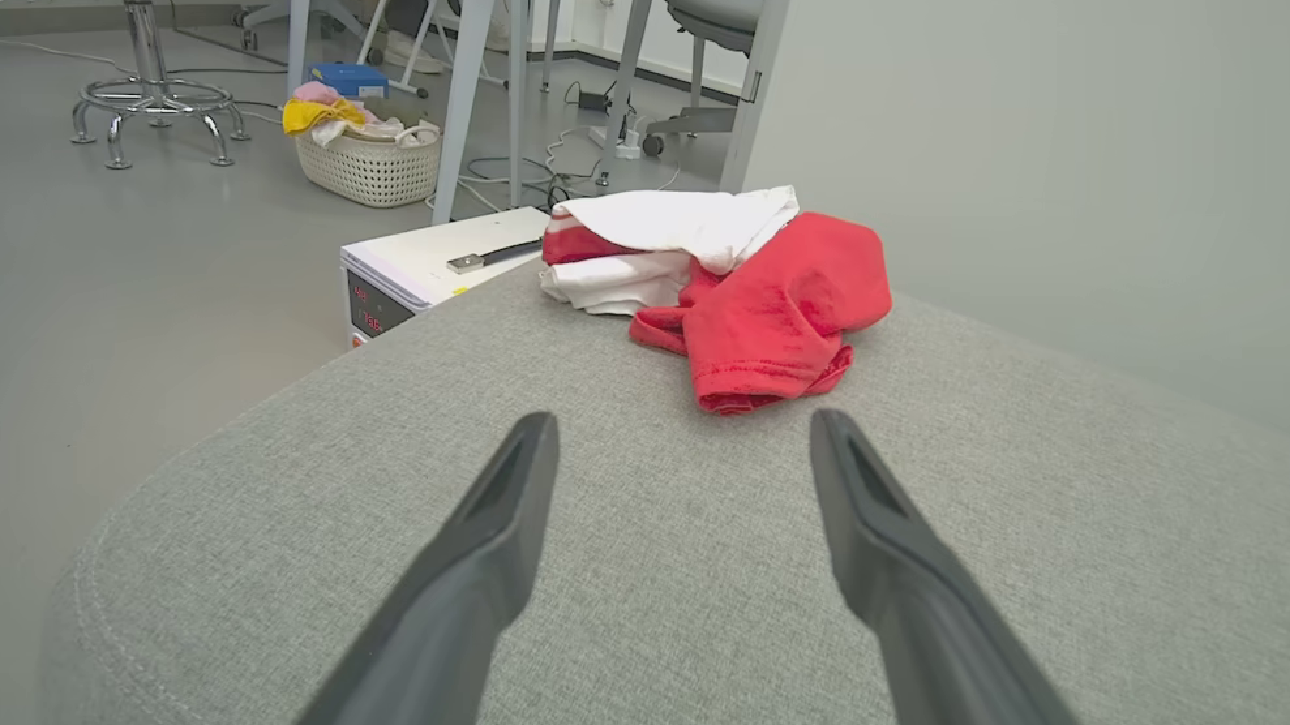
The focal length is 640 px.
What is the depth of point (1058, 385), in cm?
40.9
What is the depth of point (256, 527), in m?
0.246
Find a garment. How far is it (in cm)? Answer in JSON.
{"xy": [758, 324], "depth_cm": 31.5}
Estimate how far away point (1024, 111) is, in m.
0.620
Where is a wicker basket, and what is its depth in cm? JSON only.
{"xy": [376, 171], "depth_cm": 127.4}
